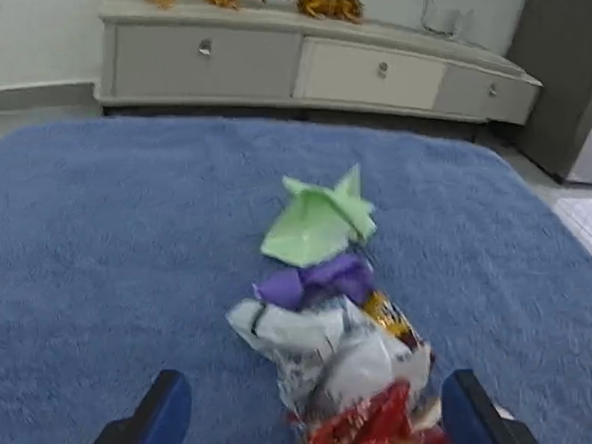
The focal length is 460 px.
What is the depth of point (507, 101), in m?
1.87
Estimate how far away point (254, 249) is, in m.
0.32
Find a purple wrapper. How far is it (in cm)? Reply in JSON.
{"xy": [317, 282], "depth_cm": 24.8}
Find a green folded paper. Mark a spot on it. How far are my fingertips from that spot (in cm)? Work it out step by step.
Where the fingertips would meet: at (317, 374), depth: about 13.1 cm
Green folded paper: at (317, 223), depth: about 30.7 cm
Ahead = object depth - fingertip depth = 30.7 - 13.1 = 17.6 cm
Right of the fingertips: about 0.0 cm
Down from the fingertips: about -5.6 cm
Straight-line distance = sqrt(ahead^2 + right^2 + down^2) = sqrt(17.6^2 + 0.0^2 + (-5.6)^2) = 18.5 cm
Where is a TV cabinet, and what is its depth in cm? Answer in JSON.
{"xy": [309, 67], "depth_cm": 145.3}
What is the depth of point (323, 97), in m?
1.55
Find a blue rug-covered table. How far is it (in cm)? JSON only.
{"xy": [64, 275], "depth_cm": 26.2}
